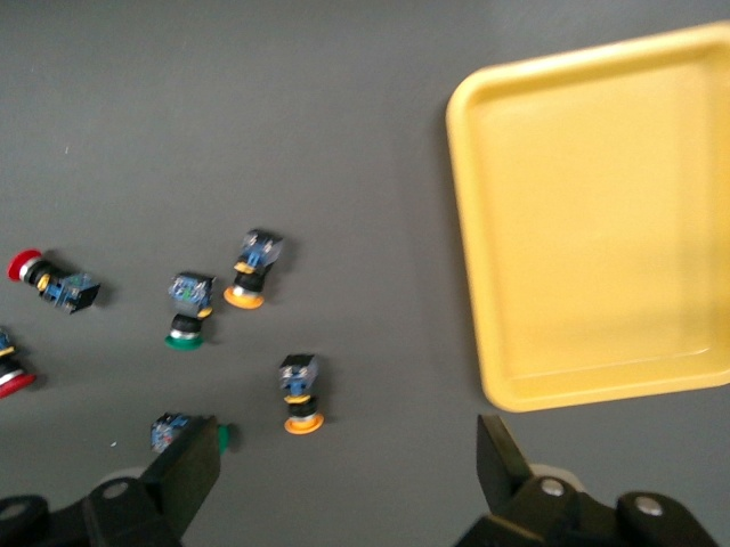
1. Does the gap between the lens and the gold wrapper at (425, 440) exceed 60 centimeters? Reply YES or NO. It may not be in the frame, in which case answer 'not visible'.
not visible
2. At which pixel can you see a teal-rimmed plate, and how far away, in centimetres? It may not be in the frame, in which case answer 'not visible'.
not visible
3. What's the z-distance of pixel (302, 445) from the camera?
51.1 centimeters, roughly.
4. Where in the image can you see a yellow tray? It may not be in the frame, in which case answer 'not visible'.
(605, 215)
